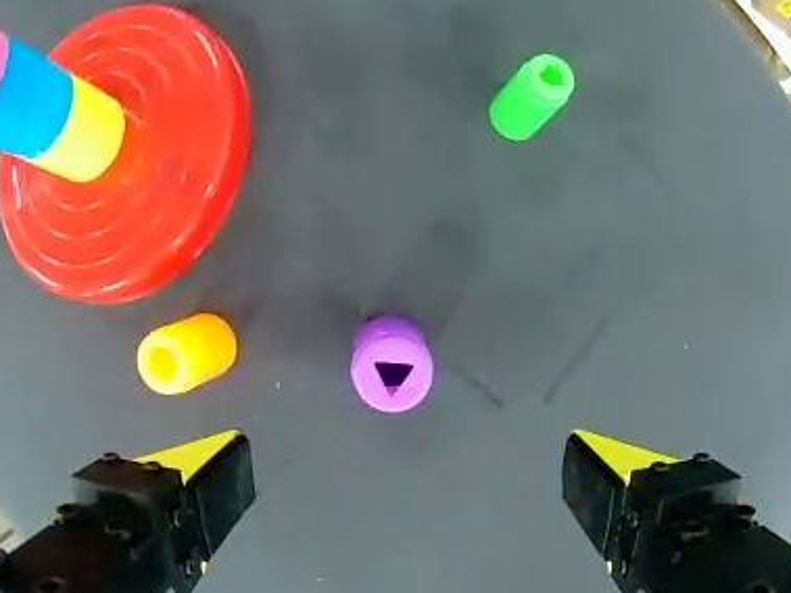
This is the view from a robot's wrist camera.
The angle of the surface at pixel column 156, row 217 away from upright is 86 deg.
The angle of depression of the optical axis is 86 deg.
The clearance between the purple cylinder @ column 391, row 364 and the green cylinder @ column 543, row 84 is 10.6 cm.
